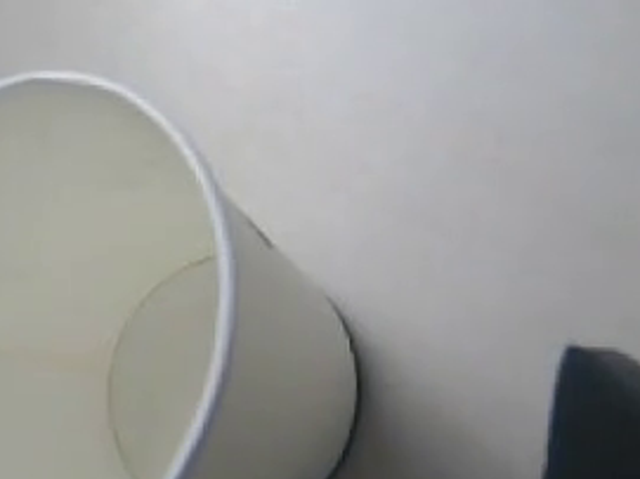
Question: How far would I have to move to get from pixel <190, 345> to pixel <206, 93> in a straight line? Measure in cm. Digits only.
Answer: 5.7

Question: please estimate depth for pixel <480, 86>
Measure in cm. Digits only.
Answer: 23.5

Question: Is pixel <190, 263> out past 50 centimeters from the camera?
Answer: nope

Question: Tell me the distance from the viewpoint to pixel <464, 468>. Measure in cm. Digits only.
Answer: 22.0

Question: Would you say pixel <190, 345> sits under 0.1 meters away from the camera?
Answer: nope

